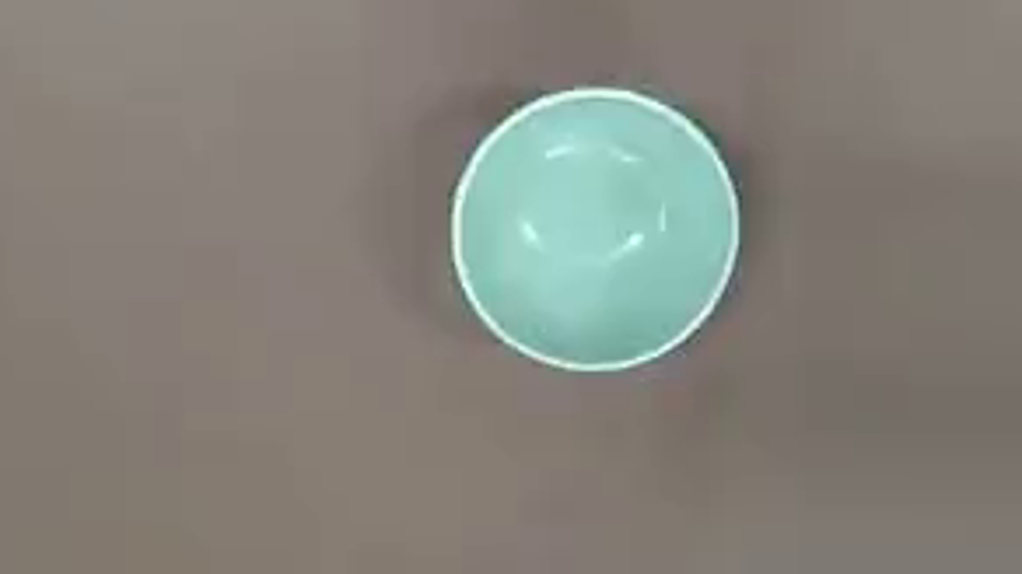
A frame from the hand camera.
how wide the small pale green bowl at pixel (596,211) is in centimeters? 12.1 cm
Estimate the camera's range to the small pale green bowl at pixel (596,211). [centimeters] 61.0 cm
